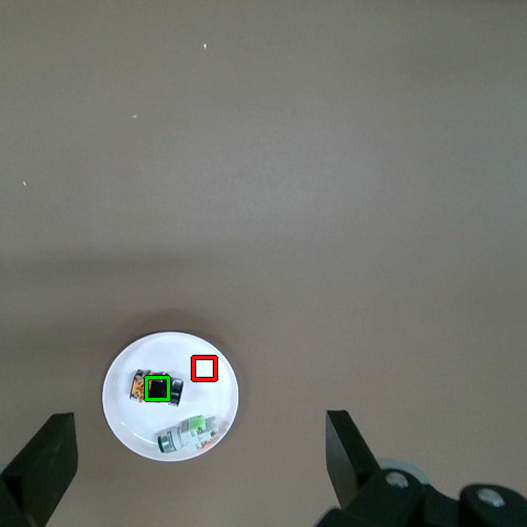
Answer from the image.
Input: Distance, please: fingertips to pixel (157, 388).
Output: 41.7 cm
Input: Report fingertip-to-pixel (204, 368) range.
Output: 43.2 cm
